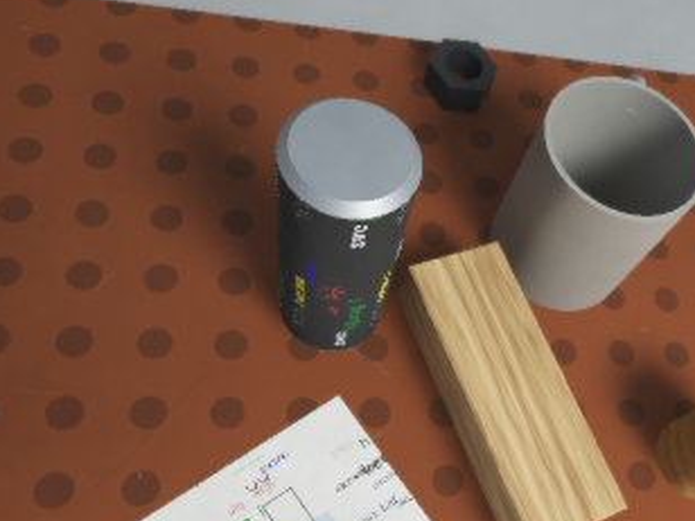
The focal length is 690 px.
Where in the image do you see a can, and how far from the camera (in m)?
(341, 217), 0.251 m

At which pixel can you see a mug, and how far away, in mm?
[612,165], 390 mm

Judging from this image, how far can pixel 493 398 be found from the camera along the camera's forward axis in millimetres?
319

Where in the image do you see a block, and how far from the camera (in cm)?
(508, 398), 32.0 cm

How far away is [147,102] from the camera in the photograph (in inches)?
16.94

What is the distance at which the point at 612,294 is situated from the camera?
0.396 meters

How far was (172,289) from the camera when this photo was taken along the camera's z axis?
374 millimetres

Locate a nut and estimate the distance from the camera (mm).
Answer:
[465,66], 460 mm
